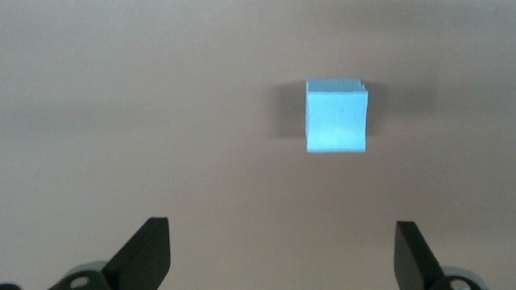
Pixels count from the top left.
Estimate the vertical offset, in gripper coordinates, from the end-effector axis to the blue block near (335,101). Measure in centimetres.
The gripper should go 4.1 centimetres up.
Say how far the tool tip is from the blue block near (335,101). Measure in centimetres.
I'd put it at 22.1 centimetres.
